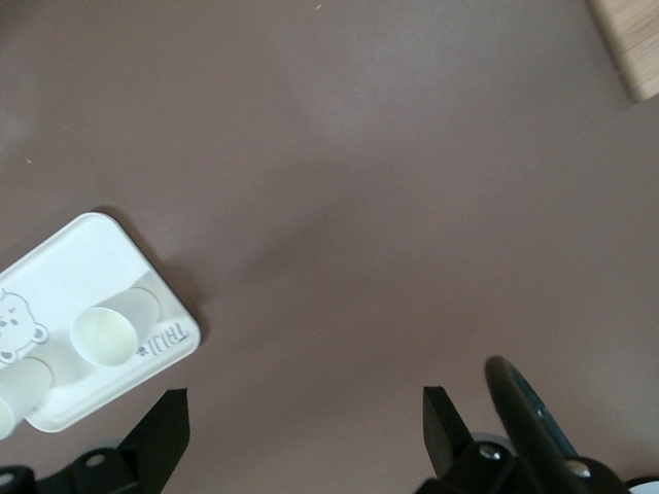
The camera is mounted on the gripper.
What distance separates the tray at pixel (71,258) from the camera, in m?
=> 0.502 m
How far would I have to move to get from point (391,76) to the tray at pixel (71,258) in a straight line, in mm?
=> 449 mm
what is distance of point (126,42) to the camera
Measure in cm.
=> 43.1 cm
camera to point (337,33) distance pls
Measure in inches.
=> 16.5 in
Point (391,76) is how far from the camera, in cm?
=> 42.9 cm
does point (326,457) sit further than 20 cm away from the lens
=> Yes
